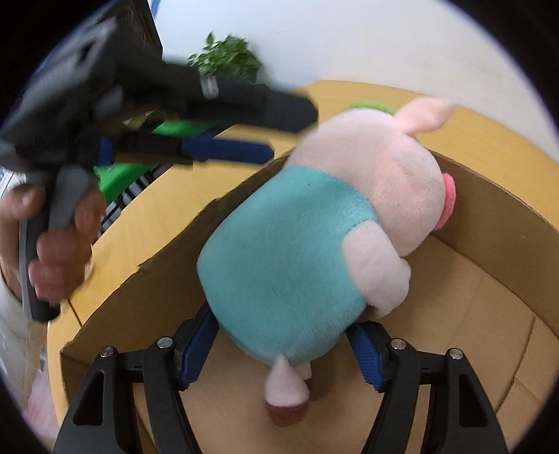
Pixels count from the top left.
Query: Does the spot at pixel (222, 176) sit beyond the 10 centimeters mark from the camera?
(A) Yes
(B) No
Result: A
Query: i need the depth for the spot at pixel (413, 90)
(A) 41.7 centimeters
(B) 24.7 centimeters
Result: A
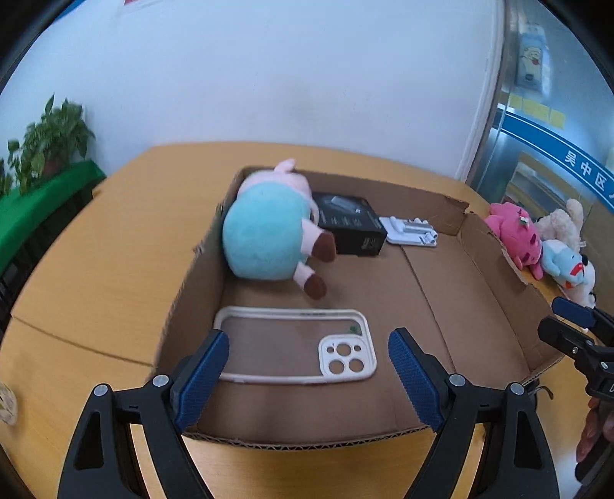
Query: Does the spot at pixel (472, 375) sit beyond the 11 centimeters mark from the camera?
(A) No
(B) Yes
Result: B
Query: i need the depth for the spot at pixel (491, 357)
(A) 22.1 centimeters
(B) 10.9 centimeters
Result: A
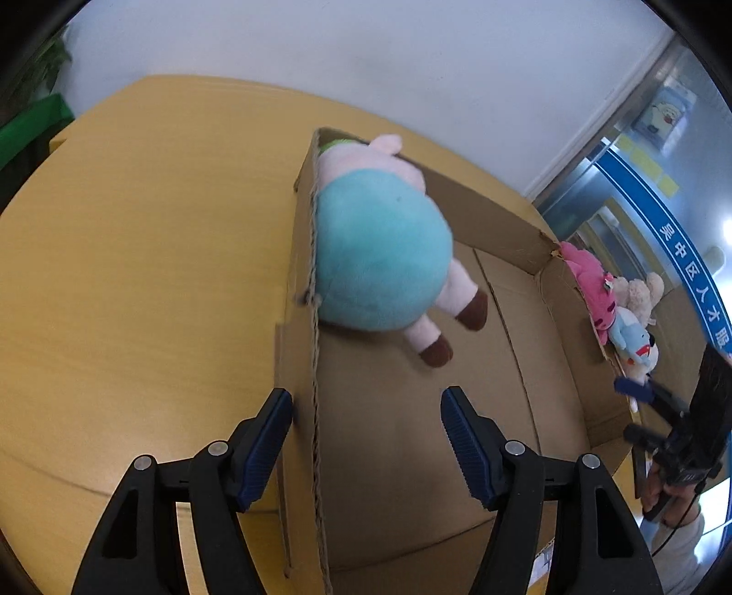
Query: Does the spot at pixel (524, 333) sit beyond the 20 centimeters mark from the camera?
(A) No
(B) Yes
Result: B
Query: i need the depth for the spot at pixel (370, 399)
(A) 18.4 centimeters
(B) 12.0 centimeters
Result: A
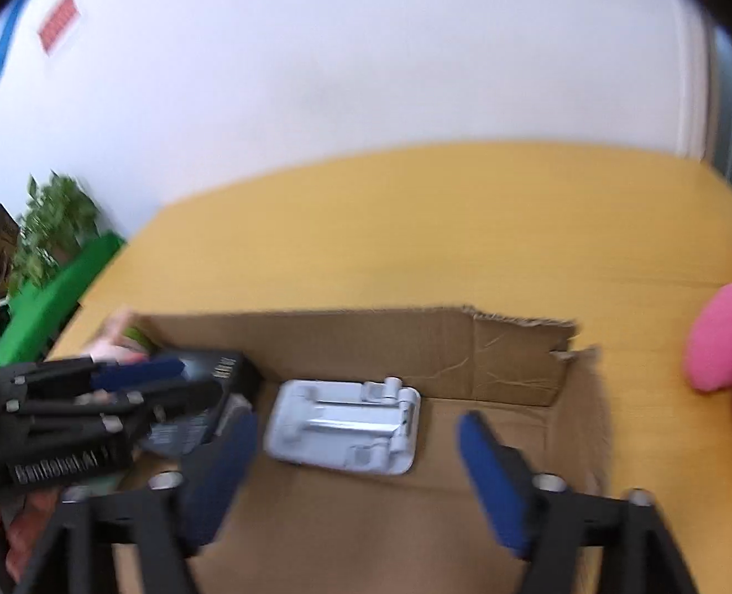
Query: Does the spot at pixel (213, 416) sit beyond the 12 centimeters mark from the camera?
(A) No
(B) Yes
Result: B
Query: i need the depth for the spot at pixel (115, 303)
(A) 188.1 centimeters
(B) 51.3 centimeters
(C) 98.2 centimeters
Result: B
